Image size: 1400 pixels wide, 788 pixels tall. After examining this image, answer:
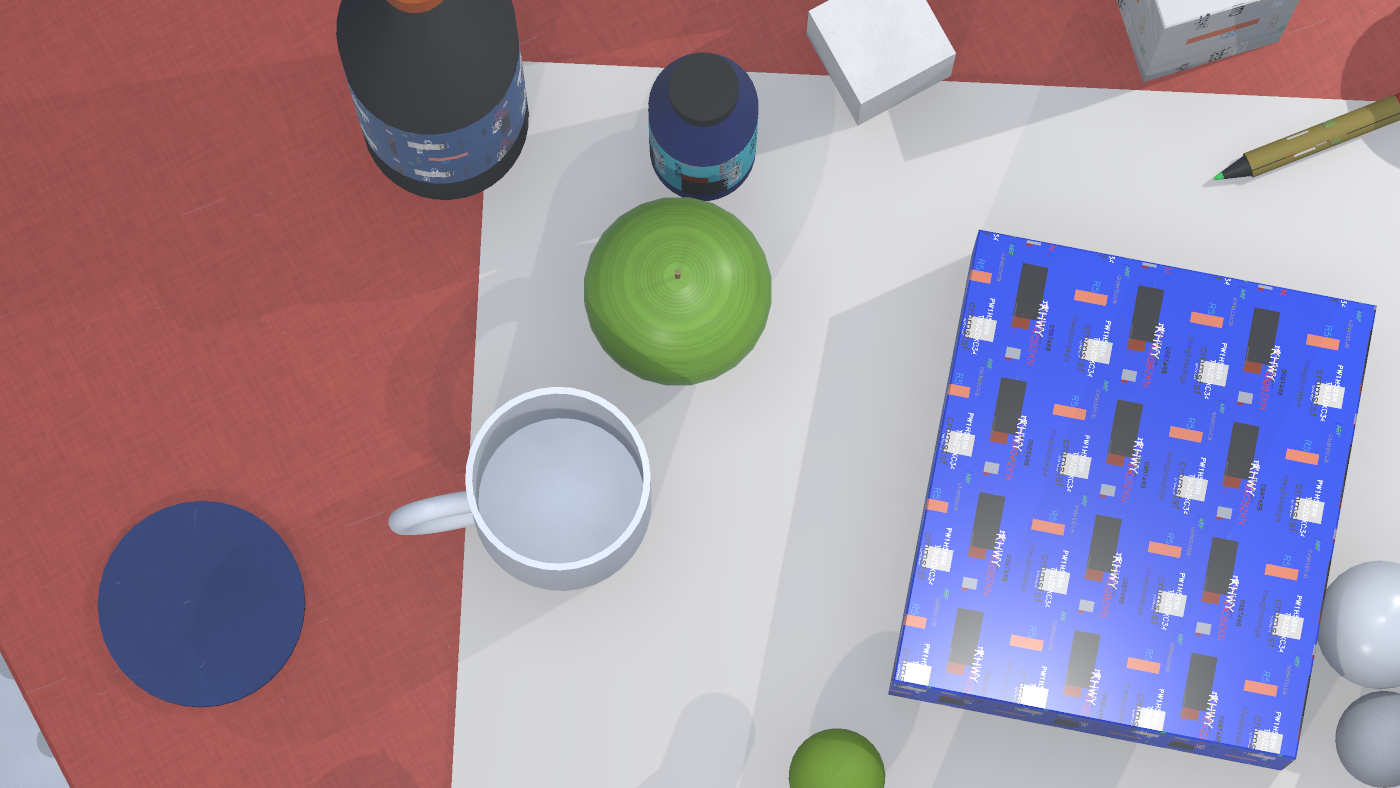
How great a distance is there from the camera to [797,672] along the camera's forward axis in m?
2.469

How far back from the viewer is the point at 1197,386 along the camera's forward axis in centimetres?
242.6

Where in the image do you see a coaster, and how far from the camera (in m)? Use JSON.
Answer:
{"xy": [201, 604], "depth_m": 2.471}

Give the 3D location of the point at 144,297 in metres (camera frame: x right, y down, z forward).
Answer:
(-0.251, -0.044, 2.496)

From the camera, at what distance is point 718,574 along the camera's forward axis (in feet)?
8.121

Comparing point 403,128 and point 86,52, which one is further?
point 86,52

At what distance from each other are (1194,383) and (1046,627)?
12.6 centimetres

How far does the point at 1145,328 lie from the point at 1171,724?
0.175 m

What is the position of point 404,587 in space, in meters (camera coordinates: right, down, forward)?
(-0.133, 0.087, 2.477)

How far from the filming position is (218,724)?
2467mm

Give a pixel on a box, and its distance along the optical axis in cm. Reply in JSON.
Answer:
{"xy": [1133, 501], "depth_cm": 241.8}

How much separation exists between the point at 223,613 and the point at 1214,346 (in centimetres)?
45.8

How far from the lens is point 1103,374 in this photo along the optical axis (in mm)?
2427

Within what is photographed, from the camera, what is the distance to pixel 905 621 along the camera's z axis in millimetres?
2410

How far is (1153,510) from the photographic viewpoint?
2418mm

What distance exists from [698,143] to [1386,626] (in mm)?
368

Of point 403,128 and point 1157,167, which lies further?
point 1157,167

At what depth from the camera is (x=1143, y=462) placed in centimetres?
242.1
